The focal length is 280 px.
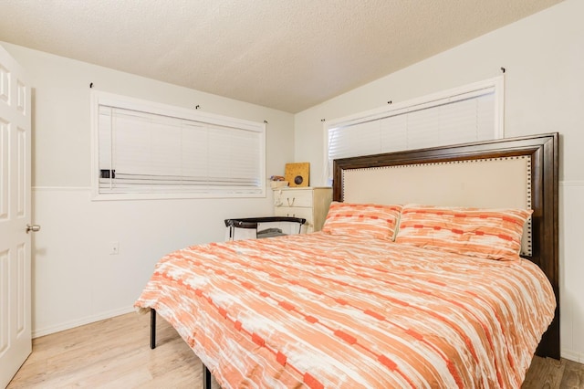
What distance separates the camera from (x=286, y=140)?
13.2ft

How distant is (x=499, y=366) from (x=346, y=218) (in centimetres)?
178

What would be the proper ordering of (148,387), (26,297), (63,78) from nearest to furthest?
(148,387) < (26,297) < (63,78)

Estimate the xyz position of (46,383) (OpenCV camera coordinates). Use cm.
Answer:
(-146, 112, 165)

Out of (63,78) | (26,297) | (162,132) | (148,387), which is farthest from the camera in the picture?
(162,132)

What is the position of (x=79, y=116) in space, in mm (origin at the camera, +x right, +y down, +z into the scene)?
(-1899, -699, 2486)

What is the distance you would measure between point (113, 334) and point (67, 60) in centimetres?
237

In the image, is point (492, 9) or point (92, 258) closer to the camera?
point (492, 9)

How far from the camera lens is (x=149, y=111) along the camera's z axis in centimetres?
287

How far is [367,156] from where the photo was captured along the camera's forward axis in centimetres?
301

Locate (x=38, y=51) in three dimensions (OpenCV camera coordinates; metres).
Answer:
(-2.10, -1.18, 2.30)

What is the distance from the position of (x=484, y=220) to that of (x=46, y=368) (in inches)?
120

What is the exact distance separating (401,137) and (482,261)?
152cm

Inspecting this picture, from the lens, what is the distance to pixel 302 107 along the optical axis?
3.80 m

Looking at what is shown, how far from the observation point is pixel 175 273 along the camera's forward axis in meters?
1.57

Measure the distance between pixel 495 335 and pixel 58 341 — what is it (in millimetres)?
2868

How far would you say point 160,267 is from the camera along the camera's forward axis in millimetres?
1789

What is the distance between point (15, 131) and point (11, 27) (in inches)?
33.9

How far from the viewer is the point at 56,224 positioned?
2.37 m

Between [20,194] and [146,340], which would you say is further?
[146,340]

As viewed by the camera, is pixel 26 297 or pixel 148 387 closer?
pixel 148 387

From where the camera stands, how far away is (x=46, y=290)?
7.62 ft

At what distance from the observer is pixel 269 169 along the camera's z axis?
12.6ft
